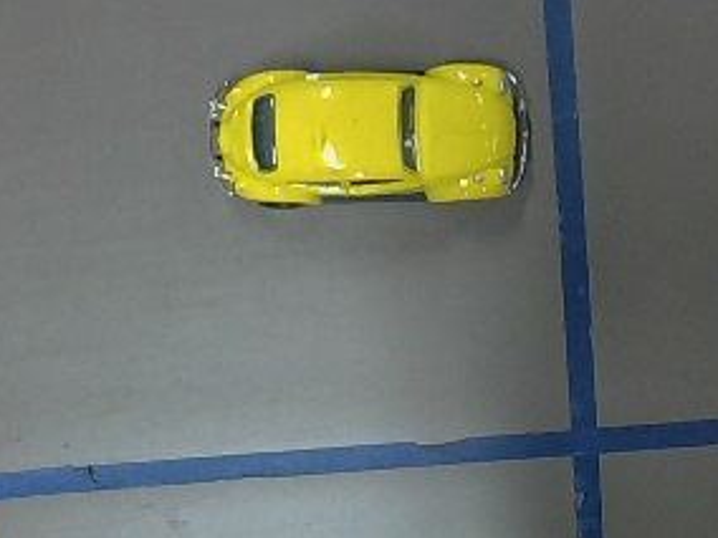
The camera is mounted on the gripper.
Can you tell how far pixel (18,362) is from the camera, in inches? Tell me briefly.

Looking through the camera, pixel (18,362) is about 18.0 in away.

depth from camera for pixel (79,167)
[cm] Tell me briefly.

The depth of pixel (79,167) is 45.5 cm.

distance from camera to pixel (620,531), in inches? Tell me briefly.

Looking through the camera, pixel (620,531) is about 17.3 in away.

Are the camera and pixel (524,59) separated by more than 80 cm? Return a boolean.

false

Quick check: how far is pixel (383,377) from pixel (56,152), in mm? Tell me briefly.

A straight line from pixel (383,377) to pixel (56,152) would be 149 mm long.

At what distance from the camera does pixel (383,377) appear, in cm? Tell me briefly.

In camera coordinates, pixel (383,377) has a depth of 44.7 cm.

